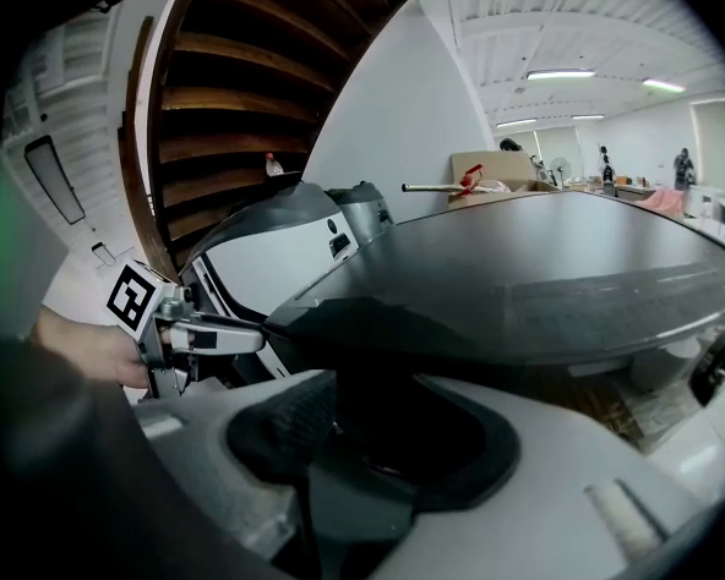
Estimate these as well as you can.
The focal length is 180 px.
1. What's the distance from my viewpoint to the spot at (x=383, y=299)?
15.0 cm
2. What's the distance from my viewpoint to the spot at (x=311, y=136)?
131.7 cm
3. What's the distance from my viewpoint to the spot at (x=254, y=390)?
7.0 cm
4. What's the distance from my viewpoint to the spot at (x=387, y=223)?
122.4 cm
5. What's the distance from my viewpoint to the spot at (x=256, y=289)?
45.8 cm
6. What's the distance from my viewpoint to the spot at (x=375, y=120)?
111.7 cm
